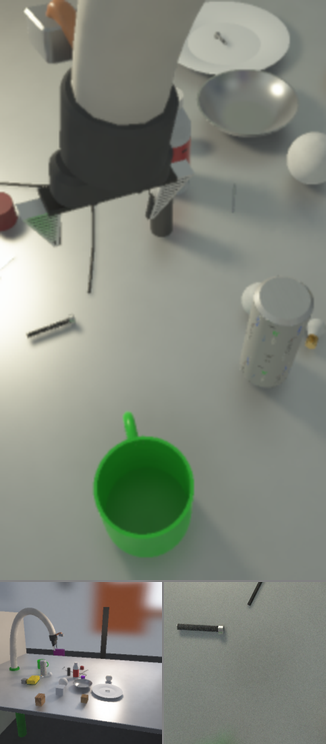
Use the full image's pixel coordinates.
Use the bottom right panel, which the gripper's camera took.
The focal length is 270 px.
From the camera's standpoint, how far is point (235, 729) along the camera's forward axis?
0.340 m

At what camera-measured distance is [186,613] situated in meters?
0.327

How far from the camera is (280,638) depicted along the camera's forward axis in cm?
32.7

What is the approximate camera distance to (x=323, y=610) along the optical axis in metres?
0.322

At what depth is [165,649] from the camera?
332 mm

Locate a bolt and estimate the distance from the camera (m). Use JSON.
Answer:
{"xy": [202, 627], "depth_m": 0.319}

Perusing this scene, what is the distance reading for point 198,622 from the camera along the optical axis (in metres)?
0.328

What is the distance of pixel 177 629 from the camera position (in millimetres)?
321

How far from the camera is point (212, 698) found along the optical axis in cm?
33.7

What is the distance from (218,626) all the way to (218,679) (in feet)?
0.211

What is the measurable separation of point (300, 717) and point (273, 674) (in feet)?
0.205

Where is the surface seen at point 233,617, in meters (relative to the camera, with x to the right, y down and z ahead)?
(-0.014, -0.054, 0.326)

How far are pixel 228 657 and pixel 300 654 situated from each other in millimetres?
85

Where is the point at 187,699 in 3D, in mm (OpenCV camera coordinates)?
(-72, 46, 338)
